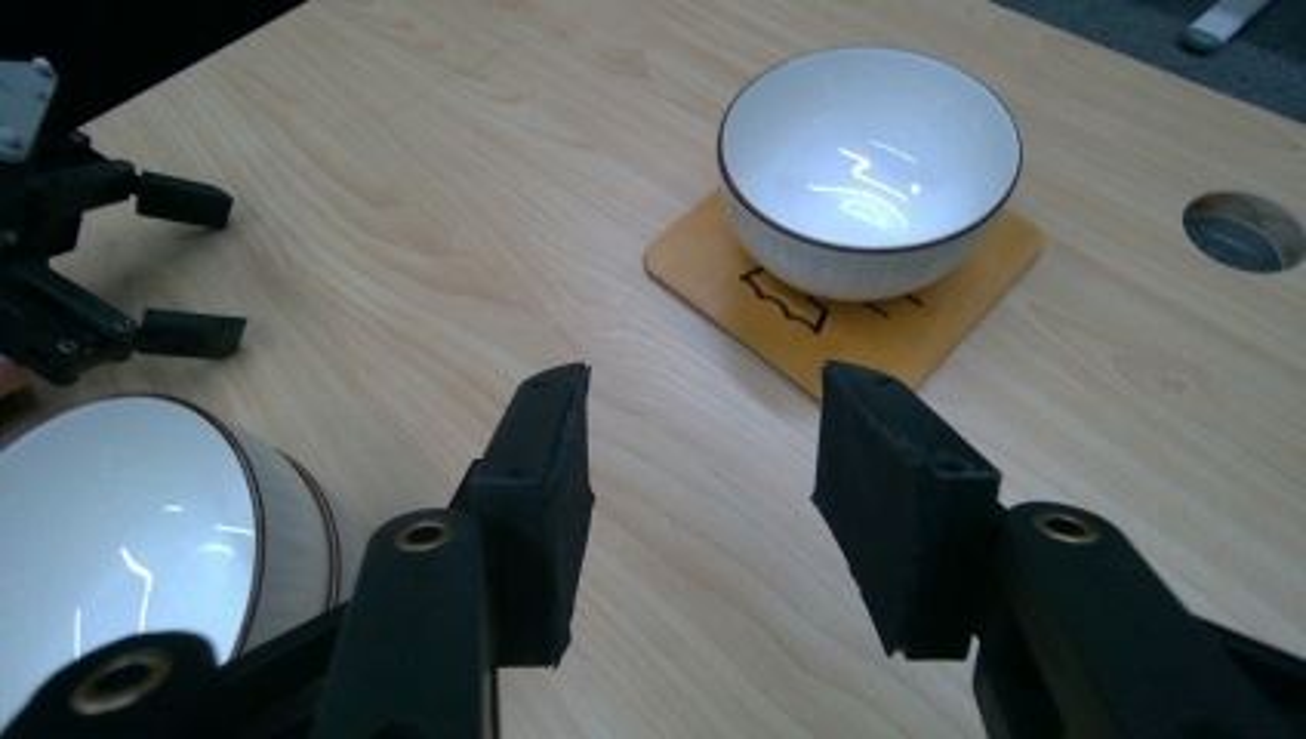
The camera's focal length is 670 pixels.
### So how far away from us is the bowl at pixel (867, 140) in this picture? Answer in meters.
Estimated at 0.274 m.

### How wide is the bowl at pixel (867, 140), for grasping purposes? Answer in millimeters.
Probably around 110 mm.

